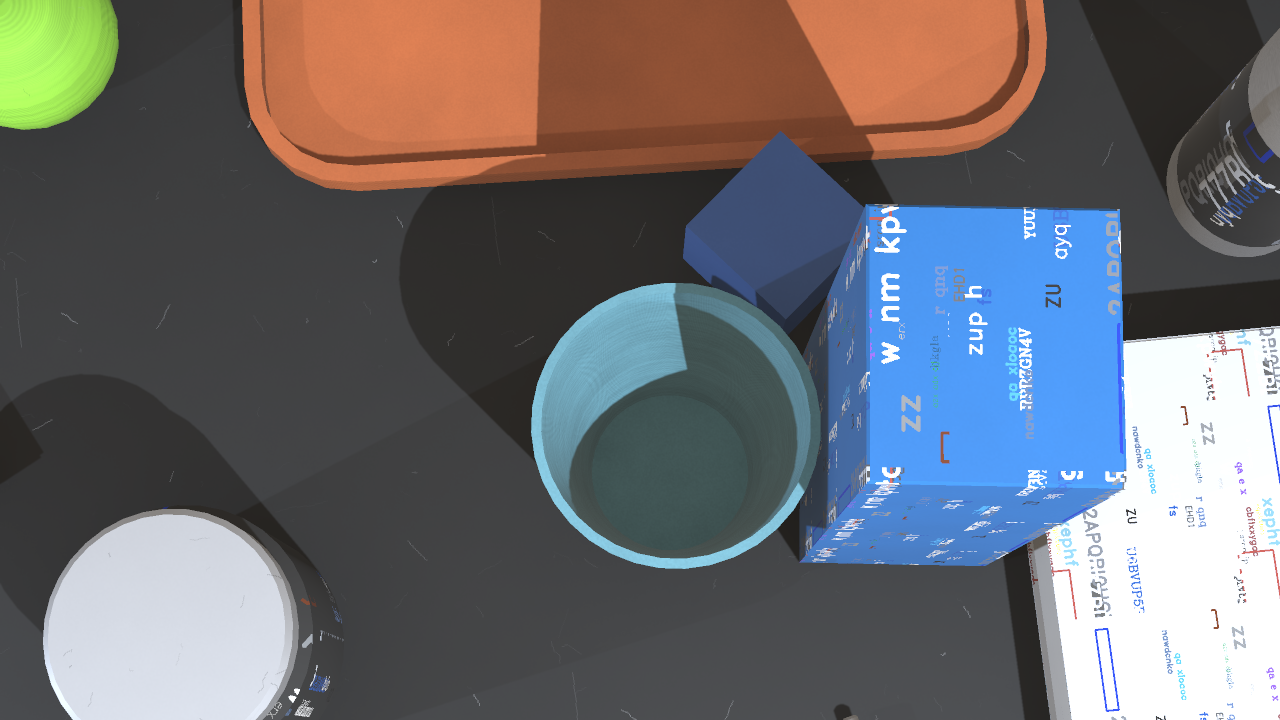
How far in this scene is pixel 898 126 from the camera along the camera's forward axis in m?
0.744

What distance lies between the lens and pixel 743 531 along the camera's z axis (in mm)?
646

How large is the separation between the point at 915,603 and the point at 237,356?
0.833 ft

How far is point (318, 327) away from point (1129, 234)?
0.959 feet

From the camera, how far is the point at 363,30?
75.1 cm

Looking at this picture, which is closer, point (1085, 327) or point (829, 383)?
point (1085, 327)

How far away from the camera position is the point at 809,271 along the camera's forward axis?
2.263ft

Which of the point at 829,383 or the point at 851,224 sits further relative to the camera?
the point at 851,224

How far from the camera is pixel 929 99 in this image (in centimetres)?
74.6

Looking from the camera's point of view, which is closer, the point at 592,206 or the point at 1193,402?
the point at 1193,402

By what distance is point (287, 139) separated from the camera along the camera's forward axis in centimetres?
74.3

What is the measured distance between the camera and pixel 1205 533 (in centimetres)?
68.5

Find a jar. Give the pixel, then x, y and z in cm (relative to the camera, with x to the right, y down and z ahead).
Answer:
(192, 623), at (-13.4, 7.9, 61.8)

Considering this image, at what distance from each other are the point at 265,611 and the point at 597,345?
0.426 ft

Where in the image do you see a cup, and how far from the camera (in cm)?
(675,425), 72.3 cm

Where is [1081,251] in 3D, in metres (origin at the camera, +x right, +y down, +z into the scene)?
(0.111, -0.027, 0.520)

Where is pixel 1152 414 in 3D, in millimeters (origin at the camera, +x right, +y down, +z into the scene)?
(172, 18, 692)

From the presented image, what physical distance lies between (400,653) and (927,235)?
0.279 m

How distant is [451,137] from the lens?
74.3 cm
